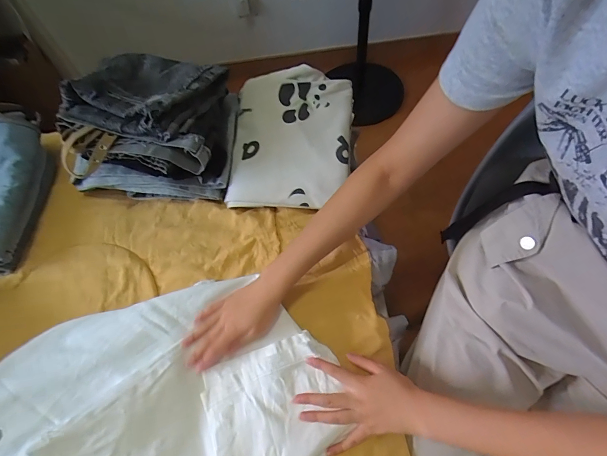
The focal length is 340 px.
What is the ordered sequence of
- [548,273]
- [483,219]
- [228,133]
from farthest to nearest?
[228,133] → [483,219] → [548,273]

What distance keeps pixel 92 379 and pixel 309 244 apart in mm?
350

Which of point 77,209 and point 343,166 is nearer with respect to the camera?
point 343,166

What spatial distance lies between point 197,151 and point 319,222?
221 mm

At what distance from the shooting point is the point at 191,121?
526 millimetres

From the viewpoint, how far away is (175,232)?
0.591m

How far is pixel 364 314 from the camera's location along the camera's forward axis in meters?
0.521

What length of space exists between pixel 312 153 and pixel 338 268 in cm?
19.9

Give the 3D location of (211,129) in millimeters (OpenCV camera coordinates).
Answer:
(-154, -166, 566)

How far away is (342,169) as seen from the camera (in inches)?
22.07

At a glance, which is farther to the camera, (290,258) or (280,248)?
(280,248)

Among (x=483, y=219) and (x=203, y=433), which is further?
(x=483, y=219)

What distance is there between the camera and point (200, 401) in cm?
46.2

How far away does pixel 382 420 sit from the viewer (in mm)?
416

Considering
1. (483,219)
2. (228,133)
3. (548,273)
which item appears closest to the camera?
(548,273)

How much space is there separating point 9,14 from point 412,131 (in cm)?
140.2

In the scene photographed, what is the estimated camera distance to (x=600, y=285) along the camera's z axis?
37.9cm

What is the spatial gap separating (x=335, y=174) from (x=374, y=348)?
27.9 cm

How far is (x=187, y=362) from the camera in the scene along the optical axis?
0.476m

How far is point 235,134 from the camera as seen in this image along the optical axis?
0.609m

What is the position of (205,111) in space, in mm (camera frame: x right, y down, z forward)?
(-158, -188, 543)

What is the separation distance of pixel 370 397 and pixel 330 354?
78 millimetres

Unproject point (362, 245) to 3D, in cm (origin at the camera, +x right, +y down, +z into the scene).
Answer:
(10.1, 3.0, 57.7)
